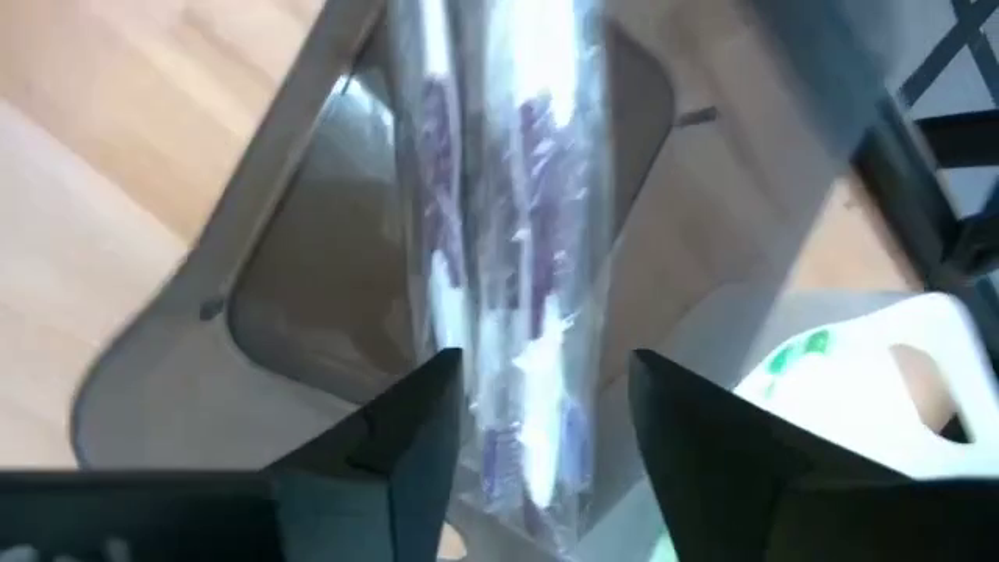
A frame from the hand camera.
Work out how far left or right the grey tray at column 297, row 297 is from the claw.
left 8.0 cm
